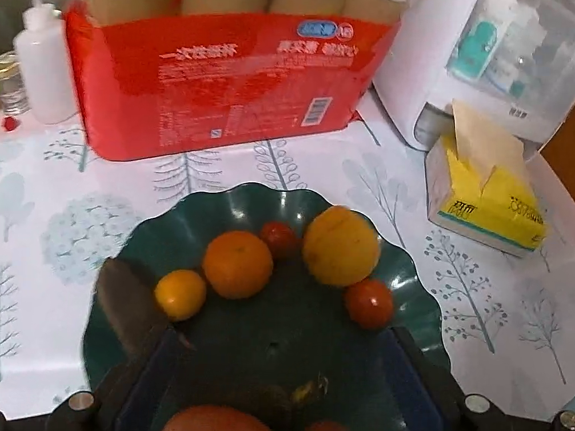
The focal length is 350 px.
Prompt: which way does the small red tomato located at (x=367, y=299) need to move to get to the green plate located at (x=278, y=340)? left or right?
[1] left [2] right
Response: [1]

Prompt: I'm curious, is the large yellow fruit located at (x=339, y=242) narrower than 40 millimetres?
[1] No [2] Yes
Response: [1]

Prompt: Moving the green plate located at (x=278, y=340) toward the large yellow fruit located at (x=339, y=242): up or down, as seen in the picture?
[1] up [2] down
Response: [1]

